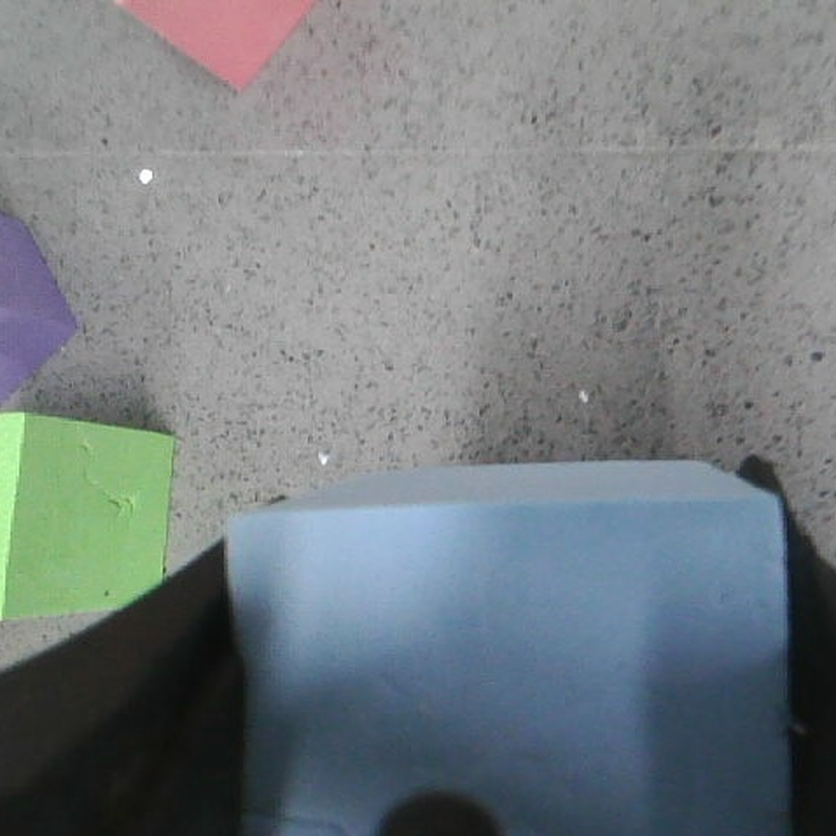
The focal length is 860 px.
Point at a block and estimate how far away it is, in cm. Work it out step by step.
Pixel: (72, 494)
Opposite edges: (75, 422), (75, 611)
Size in the image = 611 - 422 = 189 px
Real size ≈ 5.8 cm
Depth = focal length * real size / size in the image = 860 * 5.8 / 189 = 26.4 cm
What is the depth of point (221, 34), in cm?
30.7
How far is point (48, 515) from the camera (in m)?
0.259
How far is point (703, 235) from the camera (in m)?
0.257
